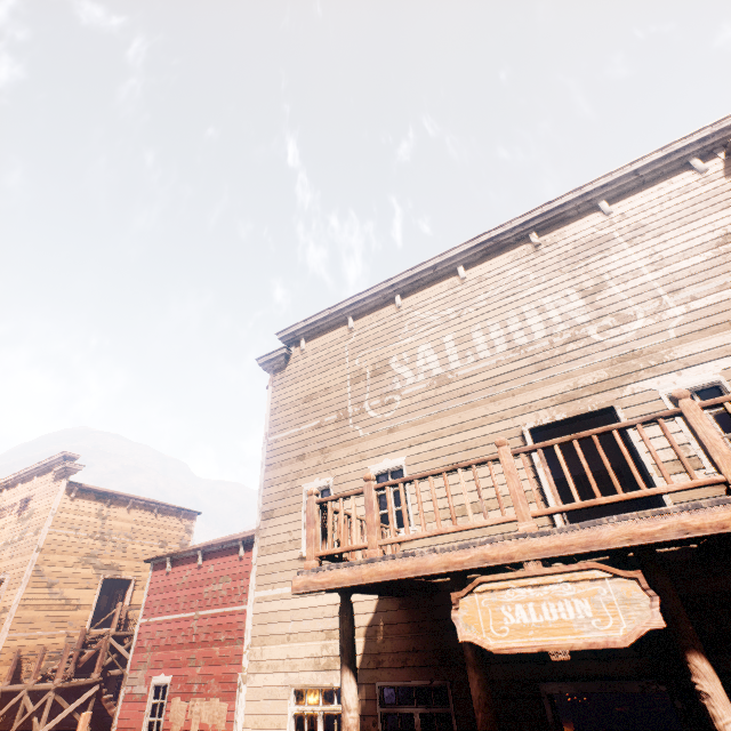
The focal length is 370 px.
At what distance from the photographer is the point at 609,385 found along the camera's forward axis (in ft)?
23.3

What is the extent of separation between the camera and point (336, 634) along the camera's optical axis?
7438mm

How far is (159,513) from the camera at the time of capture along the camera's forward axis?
2195cm

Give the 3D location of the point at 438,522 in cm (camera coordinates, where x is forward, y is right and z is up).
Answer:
(446, 88, -192)

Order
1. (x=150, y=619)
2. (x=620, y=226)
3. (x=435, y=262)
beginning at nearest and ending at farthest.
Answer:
(x=620, y=226), (x=435, y=262), (x=150, y=619)

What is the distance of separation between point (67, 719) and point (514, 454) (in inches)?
896

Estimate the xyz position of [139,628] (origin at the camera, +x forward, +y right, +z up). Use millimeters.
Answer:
(13898, -8578, -10011)

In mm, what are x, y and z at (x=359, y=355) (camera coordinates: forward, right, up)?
(10883, -187, 289)

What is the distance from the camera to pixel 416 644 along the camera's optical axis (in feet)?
21.8

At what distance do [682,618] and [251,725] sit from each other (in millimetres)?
8254

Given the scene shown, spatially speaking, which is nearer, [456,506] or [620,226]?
[456,506]

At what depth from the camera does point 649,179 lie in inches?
347

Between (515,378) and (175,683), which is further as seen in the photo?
(175,683)

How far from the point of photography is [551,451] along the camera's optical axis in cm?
1355

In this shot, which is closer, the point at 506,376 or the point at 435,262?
the point at 506,376

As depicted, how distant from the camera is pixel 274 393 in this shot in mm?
12016

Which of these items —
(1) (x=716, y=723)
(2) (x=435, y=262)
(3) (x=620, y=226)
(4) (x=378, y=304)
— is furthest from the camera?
(4) (x=378, y=304)

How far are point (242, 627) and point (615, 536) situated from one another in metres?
12.5

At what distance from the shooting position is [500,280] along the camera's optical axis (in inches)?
379

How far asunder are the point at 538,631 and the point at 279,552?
709cm

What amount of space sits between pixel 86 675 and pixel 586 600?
71.2ft

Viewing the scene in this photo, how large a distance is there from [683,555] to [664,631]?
43.3 inches

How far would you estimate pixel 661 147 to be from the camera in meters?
8.64
